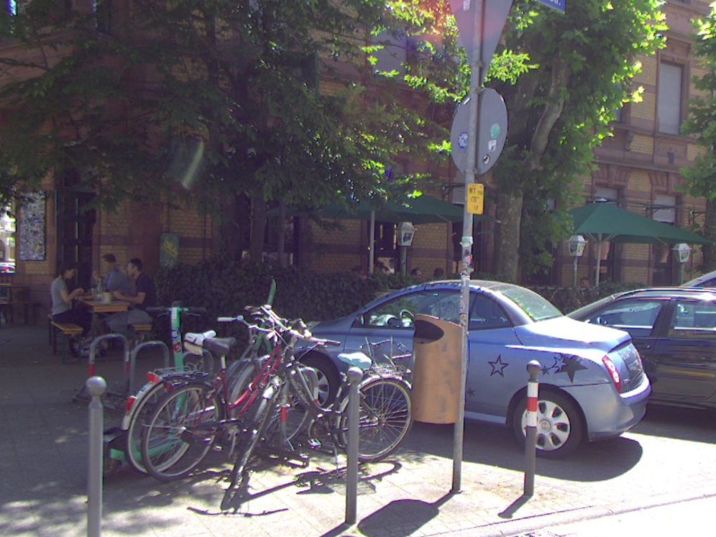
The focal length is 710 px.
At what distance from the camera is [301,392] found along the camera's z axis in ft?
16.5

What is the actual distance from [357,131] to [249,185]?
1.61 meters

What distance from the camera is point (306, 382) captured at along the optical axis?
16.4 feet

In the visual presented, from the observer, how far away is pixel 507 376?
6504 mm

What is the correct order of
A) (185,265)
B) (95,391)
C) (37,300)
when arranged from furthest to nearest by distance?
1. (37,300)
2. (185,265)
3. (95,391)

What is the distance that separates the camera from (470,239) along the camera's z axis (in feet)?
62.4

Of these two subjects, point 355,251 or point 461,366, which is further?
point 355,251

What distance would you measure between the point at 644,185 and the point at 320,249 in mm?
10436

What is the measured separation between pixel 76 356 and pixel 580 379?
6890 millimetres

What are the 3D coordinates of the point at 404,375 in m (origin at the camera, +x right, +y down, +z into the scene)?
(0.36, 0.82, 5.61)

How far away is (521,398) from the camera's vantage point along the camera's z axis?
21.5ft

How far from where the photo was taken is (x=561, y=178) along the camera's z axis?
14.3m

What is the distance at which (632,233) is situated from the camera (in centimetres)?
1884

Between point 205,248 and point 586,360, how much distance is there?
9.43 metres

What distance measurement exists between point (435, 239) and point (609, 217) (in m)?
3.86

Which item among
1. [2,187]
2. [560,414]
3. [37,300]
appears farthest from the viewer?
[37,300]

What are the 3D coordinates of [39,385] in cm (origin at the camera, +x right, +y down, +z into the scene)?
(-341, 121, 748)

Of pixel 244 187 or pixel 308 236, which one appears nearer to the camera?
pixel 244 187

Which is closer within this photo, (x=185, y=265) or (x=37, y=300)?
(x=185, y=265)

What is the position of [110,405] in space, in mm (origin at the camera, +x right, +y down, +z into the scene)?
(-2405, 1278, 6781)

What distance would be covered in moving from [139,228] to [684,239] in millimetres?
13147

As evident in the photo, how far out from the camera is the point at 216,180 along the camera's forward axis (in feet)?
28.8

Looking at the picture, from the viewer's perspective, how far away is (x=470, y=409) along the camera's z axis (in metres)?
4.89
